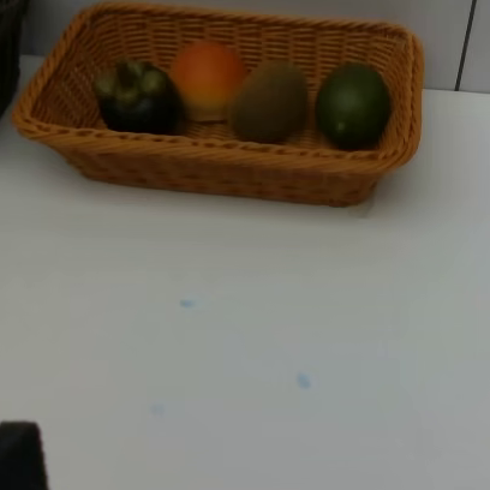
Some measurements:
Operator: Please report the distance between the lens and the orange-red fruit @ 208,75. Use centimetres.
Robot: 60.4 centimetres
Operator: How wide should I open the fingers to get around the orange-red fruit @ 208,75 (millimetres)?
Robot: 56 millimetres
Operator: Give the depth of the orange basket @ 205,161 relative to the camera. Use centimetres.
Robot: 52.1 centimetres
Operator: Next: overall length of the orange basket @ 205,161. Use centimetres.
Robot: 29.4 centimetres
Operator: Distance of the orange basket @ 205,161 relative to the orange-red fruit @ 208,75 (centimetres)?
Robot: 11.7 centimetres
